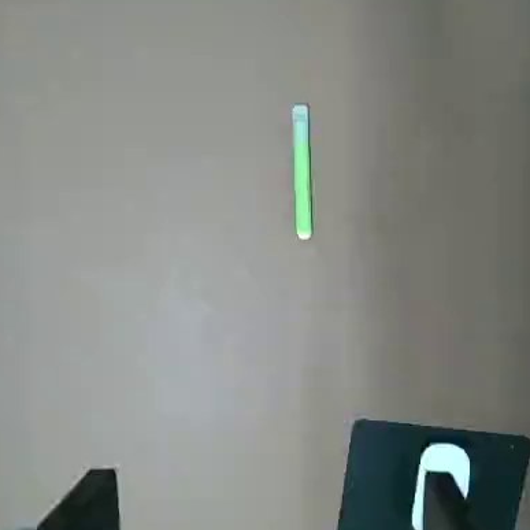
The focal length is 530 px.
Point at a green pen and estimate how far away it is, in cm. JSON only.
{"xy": [301, 108], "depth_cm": 53.8}
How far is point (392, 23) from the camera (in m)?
0.523
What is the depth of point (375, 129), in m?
0.541
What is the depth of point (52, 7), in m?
0.520
